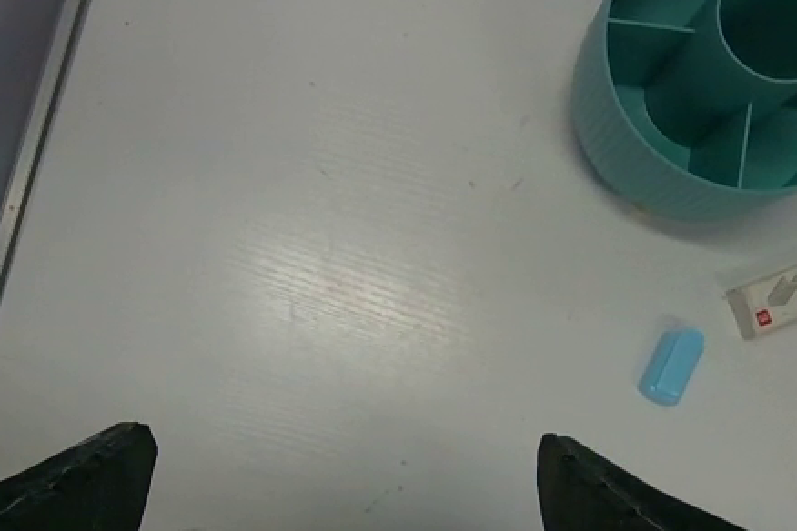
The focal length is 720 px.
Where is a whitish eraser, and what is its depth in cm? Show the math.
Pixel: (796, 293)
Edges: (773, 275), (792, 322)
Size in pixels = sqrt((792 - 773)**2 + (322 - 275)**2) = 51 px
True size ~ 3.0 cm
Depth = focal length * true size / size in pixels = 720 * 3.0 / 51 = 42.4 cm
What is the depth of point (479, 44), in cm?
43.6
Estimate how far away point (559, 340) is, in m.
0.432
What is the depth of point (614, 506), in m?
0.103
